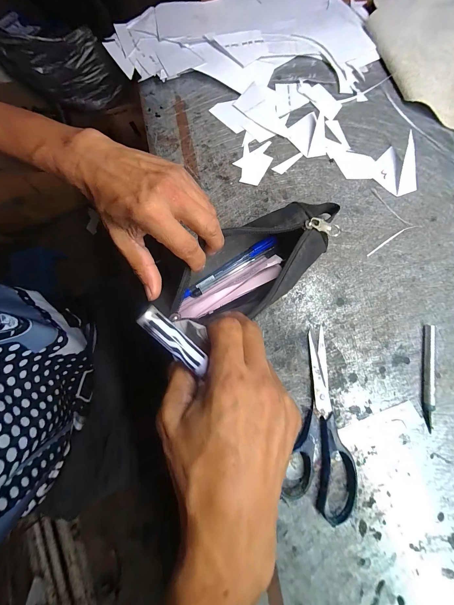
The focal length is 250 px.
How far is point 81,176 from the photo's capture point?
0.644 feet

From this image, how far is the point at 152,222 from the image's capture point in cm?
18.5

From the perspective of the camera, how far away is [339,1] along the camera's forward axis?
0.333 metres

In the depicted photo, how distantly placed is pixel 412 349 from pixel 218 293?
0.788ft

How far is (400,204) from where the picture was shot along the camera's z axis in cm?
31.5

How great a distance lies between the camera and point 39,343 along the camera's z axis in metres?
0.295

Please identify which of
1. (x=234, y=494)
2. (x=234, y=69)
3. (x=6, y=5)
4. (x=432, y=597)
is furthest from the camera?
(x=6, y=5)

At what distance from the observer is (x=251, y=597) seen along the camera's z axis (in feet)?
0.529

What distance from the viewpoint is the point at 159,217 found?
0.604 feet

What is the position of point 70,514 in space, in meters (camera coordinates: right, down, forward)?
(-0.233, 0.306, 0.431)

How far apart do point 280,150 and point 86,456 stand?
0.554m

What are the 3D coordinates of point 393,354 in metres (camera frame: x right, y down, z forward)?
(0.196, 0.055, 0.304)

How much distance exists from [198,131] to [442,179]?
34.8 centimetres

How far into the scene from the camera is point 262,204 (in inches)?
12.52

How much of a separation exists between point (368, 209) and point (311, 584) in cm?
40.4

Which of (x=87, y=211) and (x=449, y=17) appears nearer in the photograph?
(x=449, y=17)

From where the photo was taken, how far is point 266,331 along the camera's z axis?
307 mm

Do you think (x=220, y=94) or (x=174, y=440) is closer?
(x=174, y=440)

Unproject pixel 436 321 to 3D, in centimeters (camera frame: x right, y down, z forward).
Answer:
(25.4, 1.7, 30.5)

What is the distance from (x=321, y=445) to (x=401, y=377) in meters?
0.120

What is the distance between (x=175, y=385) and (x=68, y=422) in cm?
29.5

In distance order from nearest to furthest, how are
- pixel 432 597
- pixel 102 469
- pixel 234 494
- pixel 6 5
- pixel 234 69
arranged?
pixel 234 494
pixel 432 597
pixel 234 69
pixel 102 469
pixel 6 5
